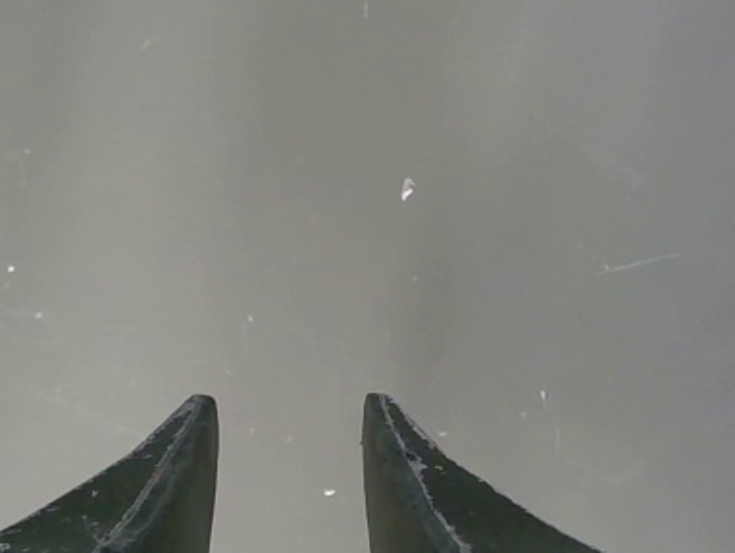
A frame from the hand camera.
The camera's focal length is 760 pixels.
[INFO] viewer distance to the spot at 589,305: 23.7 centimeters.
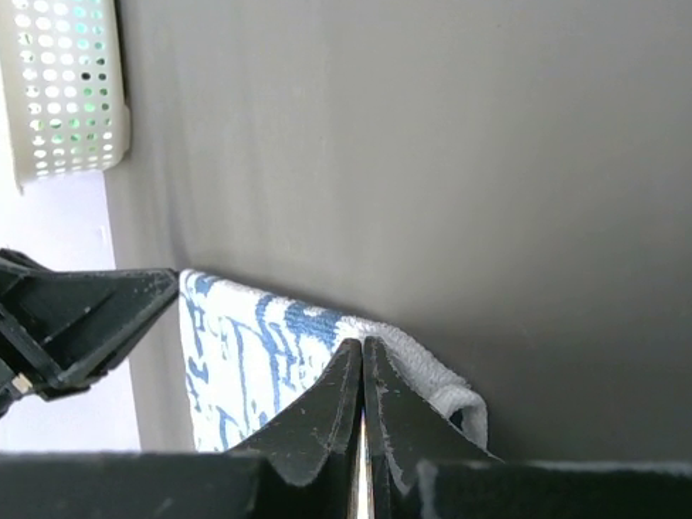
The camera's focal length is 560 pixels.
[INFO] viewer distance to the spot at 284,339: 19.3 centimeters.
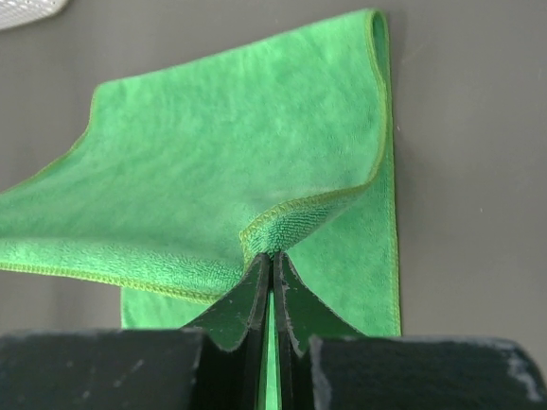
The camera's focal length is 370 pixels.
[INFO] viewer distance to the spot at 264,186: 27.4 centimeters.
